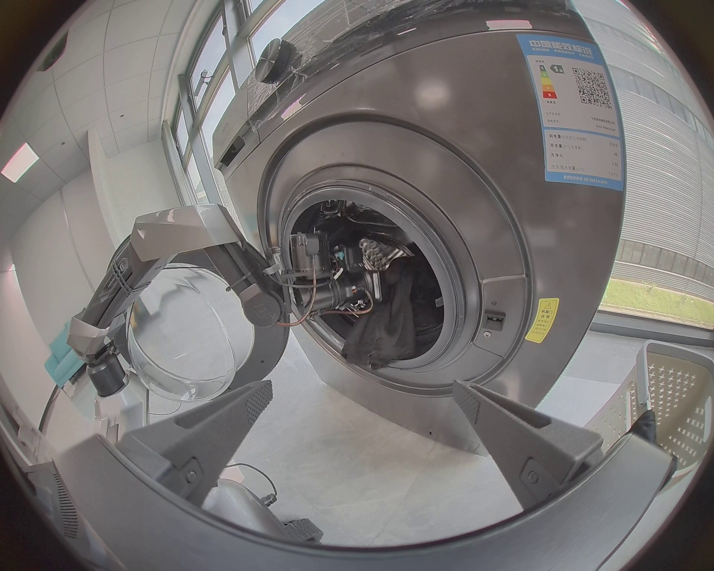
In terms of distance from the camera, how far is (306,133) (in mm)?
180

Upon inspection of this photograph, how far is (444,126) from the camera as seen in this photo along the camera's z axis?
11.1cm

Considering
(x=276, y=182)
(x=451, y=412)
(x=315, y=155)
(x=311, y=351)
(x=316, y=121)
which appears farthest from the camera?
(x=311, y=351)

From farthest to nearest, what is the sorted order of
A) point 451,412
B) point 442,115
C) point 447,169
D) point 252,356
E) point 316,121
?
point 252,356 → point 451,412 → point 316,121 → point 447,169 → point 442,115

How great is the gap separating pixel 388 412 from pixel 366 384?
4.90 inches

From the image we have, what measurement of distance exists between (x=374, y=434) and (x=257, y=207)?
0.652 metres

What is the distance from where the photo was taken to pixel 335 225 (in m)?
0.564

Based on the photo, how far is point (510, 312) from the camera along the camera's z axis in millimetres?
159

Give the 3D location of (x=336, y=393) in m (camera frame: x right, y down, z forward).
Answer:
(-0.077, 0.390, 0.635)

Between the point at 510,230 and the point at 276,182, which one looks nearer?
the point at 510,230

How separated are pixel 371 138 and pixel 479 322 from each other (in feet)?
0.714

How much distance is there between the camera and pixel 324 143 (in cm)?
18.1

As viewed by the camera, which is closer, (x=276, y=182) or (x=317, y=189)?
(x=317, y=189)

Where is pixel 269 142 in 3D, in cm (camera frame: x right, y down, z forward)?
(-11.9, -19.3, 21.1)

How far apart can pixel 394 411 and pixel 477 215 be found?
49.2 centimetres

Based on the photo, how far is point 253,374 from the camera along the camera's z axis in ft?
1.380

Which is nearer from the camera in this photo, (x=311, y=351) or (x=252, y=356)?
(x=252, y=356)

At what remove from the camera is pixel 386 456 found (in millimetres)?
417

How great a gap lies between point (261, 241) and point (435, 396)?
0.450 m

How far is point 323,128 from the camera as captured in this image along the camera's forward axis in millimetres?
168

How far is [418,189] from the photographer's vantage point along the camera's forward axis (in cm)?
15.9

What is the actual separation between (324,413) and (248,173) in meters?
0.699

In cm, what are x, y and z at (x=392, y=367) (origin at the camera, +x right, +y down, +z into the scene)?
(6.5, 15.6, 34.4)
